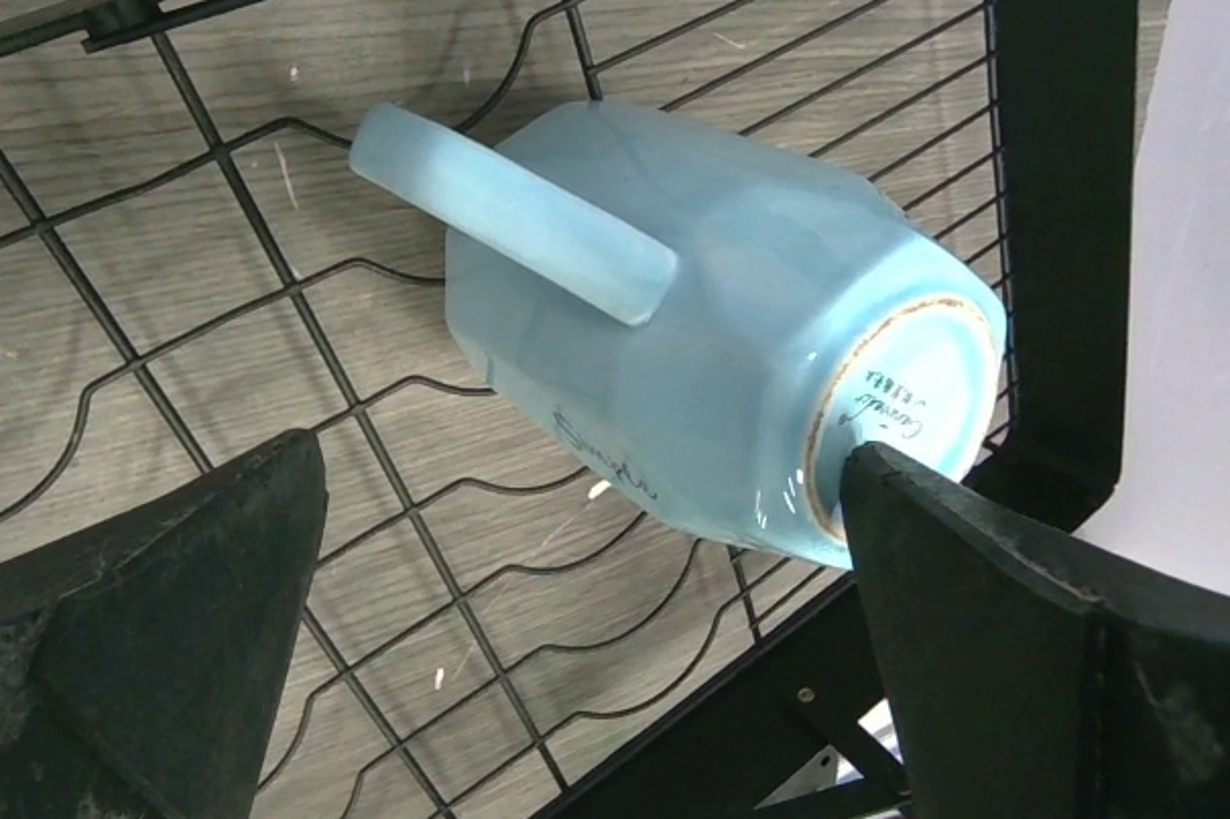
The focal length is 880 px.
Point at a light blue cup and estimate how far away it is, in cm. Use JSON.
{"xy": [712, 311], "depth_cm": 14.7}
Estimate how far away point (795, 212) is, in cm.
15.4
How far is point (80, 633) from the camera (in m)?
0.079
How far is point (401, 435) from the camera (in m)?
0.256
